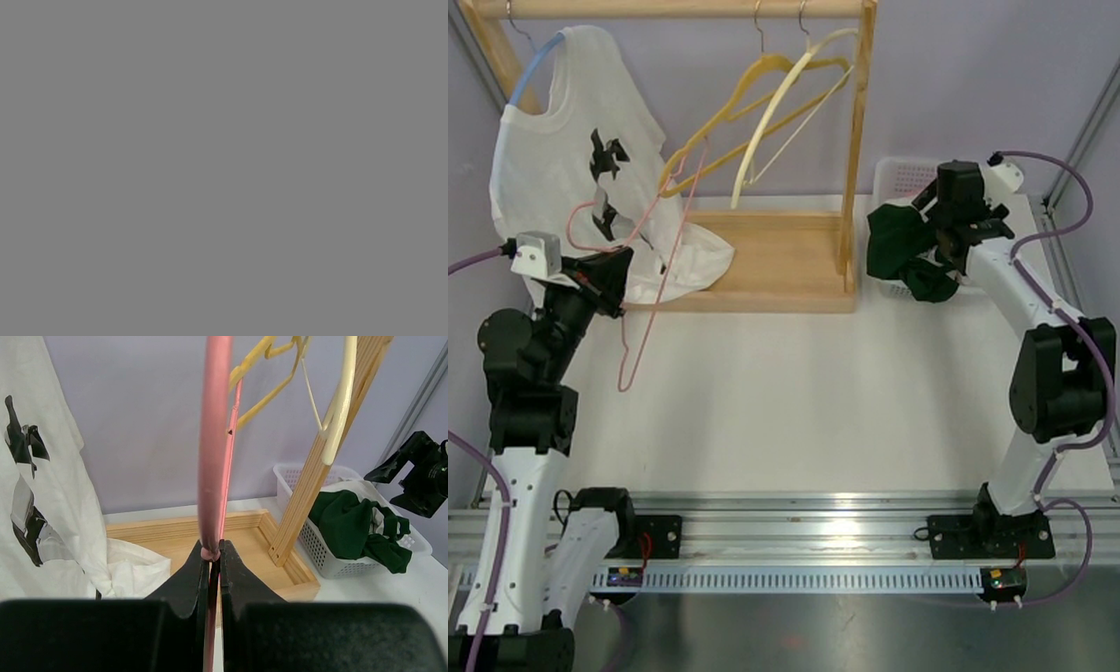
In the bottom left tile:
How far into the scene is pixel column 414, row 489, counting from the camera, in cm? It's 51.4 centimeters away.
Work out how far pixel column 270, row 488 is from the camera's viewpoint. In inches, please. Maybe 34.3 inches.
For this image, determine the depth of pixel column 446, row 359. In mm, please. Around 795 millimeters.
